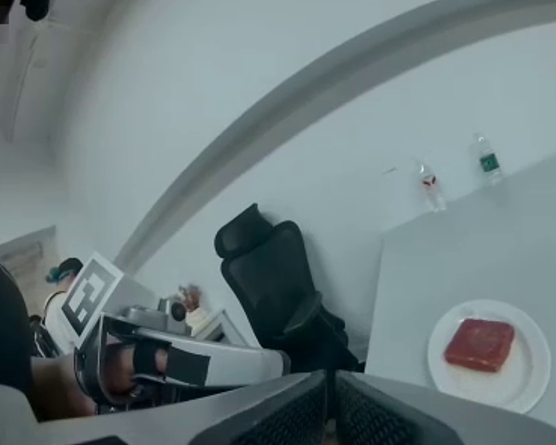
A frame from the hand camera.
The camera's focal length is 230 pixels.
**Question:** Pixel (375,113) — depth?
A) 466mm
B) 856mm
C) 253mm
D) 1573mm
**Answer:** B

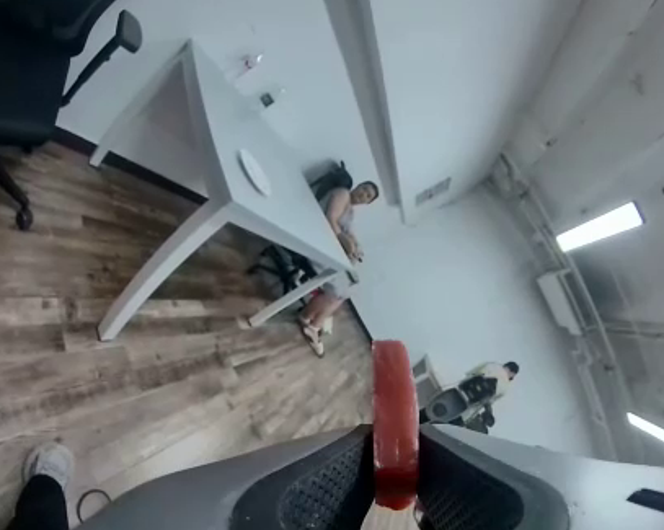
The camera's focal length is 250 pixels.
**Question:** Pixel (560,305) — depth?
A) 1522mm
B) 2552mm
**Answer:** B

